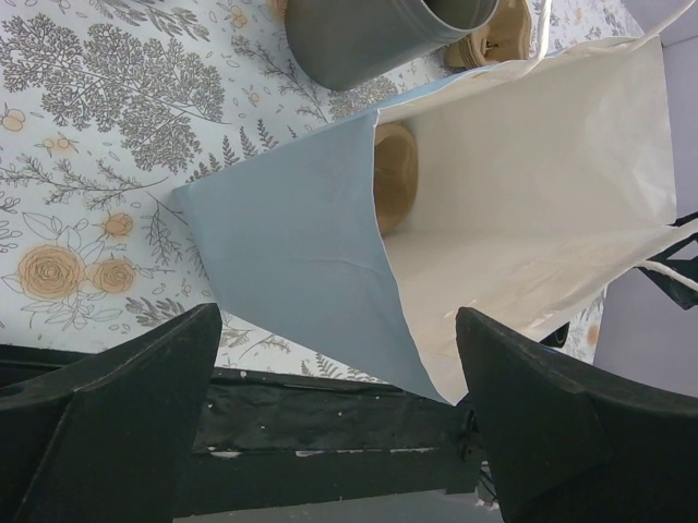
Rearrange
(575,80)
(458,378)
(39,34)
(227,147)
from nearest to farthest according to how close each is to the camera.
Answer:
(458,378), (575,80), (39,34), (227,147)

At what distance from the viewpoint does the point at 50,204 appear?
0.303m

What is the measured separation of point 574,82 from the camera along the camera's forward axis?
25.5 cm

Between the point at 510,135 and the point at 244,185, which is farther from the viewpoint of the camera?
the point at 510,135

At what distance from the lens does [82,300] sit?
1.046ft

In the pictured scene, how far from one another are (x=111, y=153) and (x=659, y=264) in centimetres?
58.5

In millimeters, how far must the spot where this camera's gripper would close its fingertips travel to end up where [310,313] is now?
70

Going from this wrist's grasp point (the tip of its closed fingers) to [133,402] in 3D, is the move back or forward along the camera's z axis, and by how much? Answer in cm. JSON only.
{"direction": "back", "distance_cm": 6.1}

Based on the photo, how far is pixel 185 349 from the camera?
119mm

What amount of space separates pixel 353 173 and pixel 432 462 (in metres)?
0.511

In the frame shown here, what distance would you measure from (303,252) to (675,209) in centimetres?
23.5

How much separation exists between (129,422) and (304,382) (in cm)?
36.0

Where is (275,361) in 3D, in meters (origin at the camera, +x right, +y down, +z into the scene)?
(-0.063, 0.093, 0.414)

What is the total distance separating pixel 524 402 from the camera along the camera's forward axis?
9.4 centimetres

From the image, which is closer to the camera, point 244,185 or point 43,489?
point 43,489

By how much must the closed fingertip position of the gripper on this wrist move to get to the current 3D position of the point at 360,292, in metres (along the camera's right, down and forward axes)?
(0.009, -0.007, 0.018)

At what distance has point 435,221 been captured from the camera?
41.9cm

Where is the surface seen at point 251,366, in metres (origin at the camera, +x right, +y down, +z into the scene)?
(-0.083, 0.095, 0.400)

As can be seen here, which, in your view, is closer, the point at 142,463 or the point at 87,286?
the point at 142,463

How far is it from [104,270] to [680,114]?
99.7 centimetres

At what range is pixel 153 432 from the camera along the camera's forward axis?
3.85 inches

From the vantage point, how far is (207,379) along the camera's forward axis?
0.452 feet

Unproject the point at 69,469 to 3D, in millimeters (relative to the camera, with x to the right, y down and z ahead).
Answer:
(-44, 33, 68)

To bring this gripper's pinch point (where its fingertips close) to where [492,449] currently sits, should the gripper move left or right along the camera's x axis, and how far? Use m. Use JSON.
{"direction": "right", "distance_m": 0.042}

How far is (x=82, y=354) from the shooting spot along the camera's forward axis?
322mm

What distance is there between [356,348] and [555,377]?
0.113 m

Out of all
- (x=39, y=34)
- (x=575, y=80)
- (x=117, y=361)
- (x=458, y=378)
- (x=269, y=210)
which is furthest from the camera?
(x=39, y=34)
